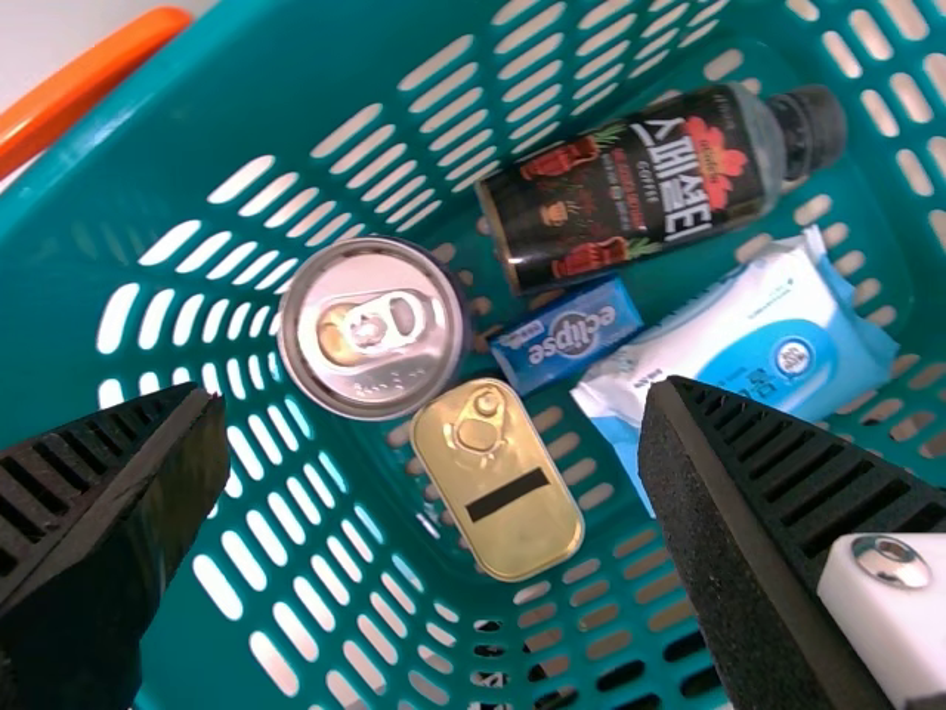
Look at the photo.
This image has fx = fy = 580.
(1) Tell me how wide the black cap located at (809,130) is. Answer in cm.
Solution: 2.6 cm
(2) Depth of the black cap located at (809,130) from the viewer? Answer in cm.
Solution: 25.2 cm
